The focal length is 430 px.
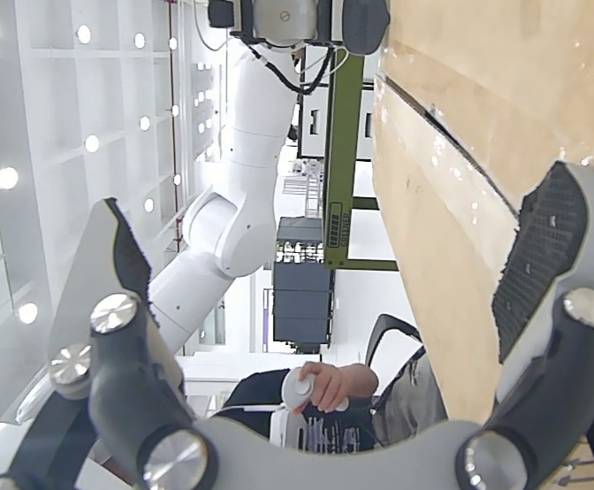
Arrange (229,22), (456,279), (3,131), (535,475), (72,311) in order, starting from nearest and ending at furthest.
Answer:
1. (535,475)
2. (72,311)
3. (456,279)
4. (229,22)
5. (3,131)

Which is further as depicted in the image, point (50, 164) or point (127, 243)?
point (50, 164)

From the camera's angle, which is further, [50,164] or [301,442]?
[50,164]

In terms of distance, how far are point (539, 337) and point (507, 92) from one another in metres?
0.085

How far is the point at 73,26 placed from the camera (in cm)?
512.7

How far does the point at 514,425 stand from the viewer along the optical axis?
6.3 centimetres

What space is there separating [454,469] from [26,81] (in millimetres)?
5769

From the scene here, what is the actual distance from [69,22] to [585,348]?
20.850 feet

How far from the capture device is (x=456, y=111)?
6.73 inches

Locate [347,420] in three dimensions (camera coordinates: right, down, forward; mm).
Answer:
(103, 371, 953)

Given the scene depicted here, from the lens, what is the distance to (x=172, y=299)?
599 mm

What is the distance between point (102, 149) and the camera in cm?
587.4

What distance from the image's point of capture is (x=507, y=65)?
12.0cm

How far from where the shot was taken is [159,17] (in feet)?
21.518

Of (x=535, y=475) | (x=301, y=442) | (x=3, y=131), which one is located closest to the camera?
(x=535, y=475)

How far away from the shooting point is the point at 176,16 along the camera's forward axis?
6802 millimetres

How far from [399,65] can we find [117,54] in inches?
261.15

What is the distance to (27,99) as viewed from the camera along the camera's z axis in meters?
4.703

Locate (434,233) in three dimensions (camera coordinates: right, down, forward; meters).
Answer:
(0.070, -0.006, 0.218)

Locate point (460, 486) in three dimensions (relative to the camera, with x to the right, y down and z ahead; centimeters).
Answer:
(2.1, 3.2, 5.7)

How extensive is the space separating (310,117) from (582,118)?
1868mm

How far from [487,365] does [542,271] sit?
0.300ft

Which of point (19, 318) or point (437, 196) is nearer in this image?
point (437, 196)
